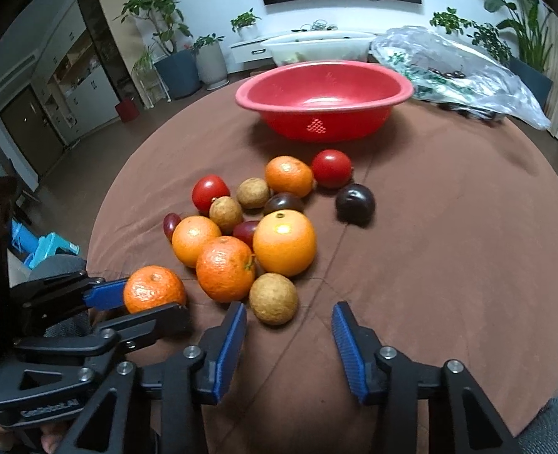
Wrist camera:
### Camera-wise, the spot at (429,146) or the brown fruit at (273,298), which is closer?
A: the brown fruit at (273,298) B: the spot at (429,146)
A

### For the spot at (215,375) and the spot at (284,353), whose distance to the camera is larger?
A: the spot at (215,375) B: the spot at (284,353)
B

### Please tell me the depth of the spot at (120,195) as seen from the camera.
A: 12 centimeters B: 59 centimeters C: 27 centimeters
C

### please estimate depth for the spot at (264,264)
A: 25 centimeters B: 47 centimeters C: 13 centimeters
C

### Can you tell how far the spot at (478,339) is from the camera?
A: 14 centimeters B: 9 centimeters C: 21 centimeters
B

### Range to the spot at (468,183)?
A: 16 centimeters B: 10 centimeters C: 3 centimeters D: 6 centimeters
A

### Estimate the distance that separates the brown fruit at (273,298) and the spot at (429,146).
A: 22 centimeters B: 40 centimeters C: 12 centimeters
A

